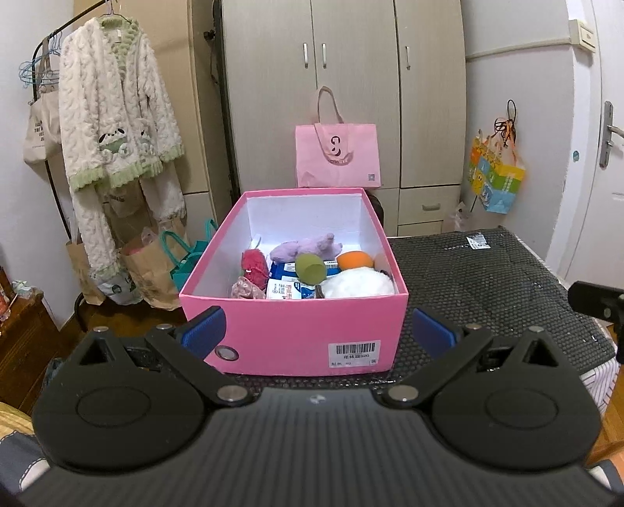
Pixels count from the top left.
Query: Depth to the red pom-pom at (x=254, y=263), please. I need it in meters. Just the number.
Result: 0.402
Query: Looking at this photo, what's the depth of the pink box at (x=296, y=335) (meters)? Just the number.
Result: 0.254
Query: Is the surface at (x=233, y=55) at a shallower depth than the white robe at (x=116, y=155)? Yes or no?
Result: No.
Query: Find how much deeper the purple plush at (x=304, y=247) is than the white plush at (x=359, y=282) in this image. I need it in meters. Just the number.
Result: 0.164
Query: Guess how far the green sponge at (x=309, y=267) is from the lens. I need it in meters. Just the number.
Result: 0.394
Query: closer to camera: the surface at (x=445, y=163) or the orange sponge at (x=353, y=259)?
Result: orange sponge at (x=353, y=259)
